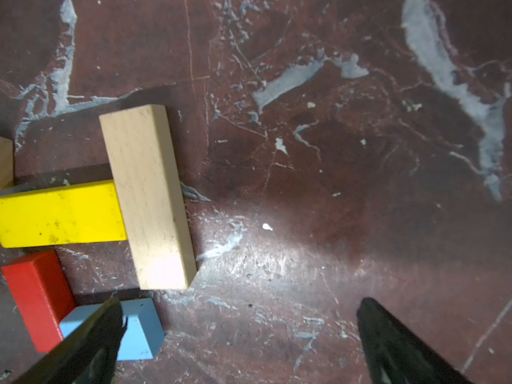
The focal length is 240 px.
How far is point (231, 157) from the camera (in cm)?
12.3
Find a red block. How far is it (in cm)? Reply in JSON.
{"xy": [35, 277], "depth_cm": 14.8}
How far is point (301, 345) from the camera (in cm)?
13.6
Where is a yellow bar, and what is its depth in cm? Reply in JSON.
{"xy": [75, 213], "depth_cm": 13.2}
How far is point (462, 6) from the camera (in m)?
0.092
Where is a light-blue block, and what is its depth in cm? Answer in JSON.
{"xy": [143, 336], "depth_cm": 13.9}
